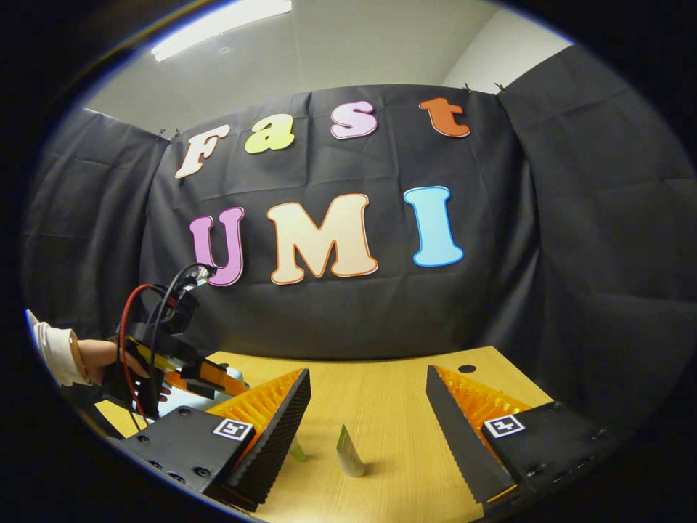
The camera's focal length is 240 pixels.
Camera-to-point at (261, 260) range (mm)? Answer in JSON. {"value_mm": 821}
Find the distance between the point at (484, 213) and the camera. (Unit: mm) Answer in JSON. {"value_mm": 763}
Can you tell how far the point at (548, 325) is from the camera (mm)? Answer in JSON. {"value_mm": 674}
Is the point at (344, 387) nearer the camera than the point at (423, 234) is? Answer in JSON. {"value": true}
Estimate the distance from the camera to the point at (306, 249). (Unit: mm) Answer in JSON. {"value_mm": 808}
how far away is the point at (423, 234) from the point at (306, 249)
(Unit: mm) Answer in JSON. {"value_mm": 411}
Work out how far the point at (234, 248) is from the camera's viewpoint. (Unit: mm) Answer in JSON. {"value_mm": 822}
